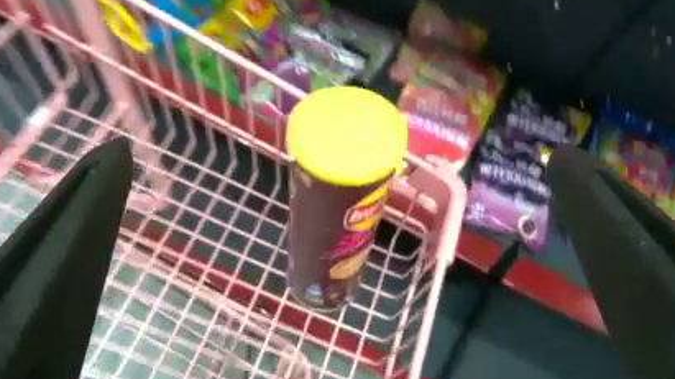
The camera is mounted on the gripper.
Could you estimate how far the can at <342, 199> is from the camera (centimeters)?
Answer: I'd say 31.8 centimeters.
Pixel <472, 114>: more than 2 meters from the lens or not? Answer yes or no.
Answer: No.
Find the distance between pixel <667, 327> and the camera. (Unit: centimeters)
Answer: Somewhere near 9.0 centimeters.
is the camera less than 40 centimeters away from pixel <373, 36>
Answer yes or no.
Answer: No.
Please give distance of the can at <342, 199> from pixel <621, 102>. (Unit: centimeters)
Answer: 63.6 centimeters
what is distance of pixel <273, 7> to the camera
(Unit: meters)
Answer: Estimated at 0.757 meters.
